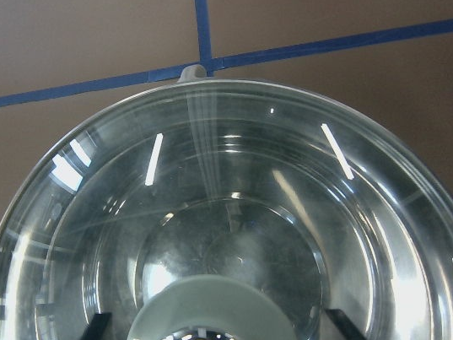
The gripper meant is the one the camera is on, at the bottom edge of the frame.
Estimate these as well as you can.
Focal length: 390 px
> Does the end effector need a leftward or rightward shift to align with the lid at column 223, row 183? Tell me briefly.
Right.
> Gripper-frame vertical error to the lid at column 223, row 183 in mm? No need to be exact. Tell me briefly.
Offset is 46 millimeters up.
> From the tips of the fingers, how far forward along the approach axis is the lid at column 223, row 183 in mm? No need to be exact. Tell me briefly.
Close to 109 millimeters.
